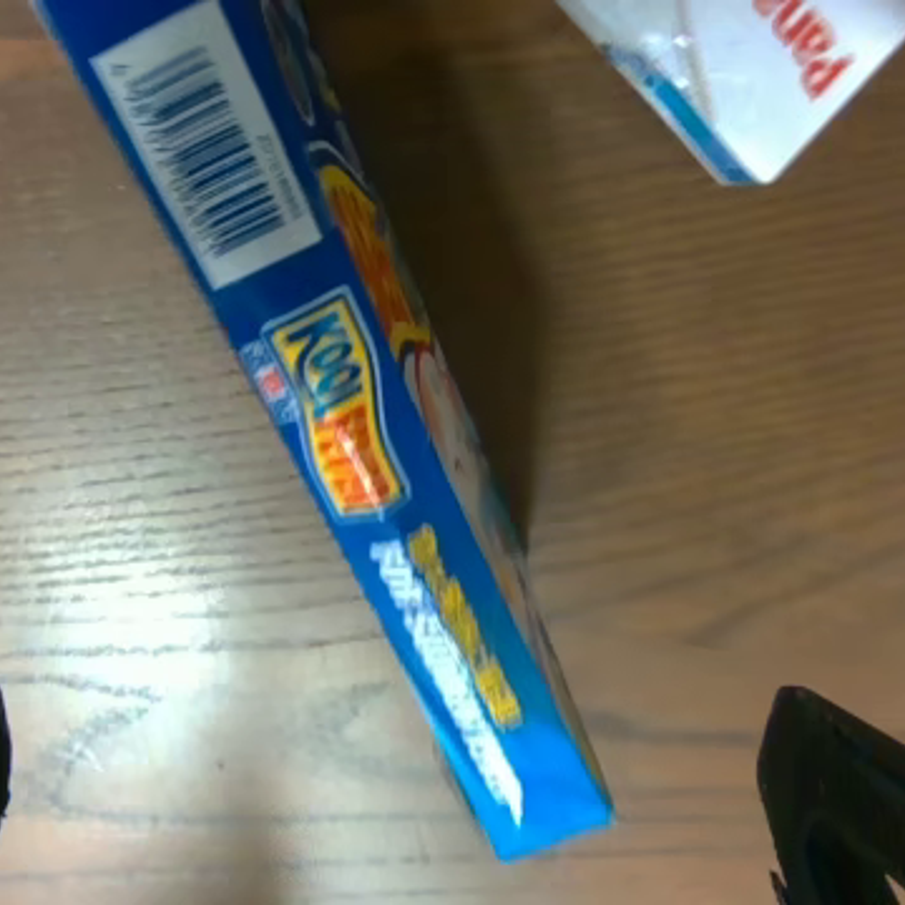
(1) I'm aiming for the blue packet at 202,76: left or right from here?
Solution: I'd say left.
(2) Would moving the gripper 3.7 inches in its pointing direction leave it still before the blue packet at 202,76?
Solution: no
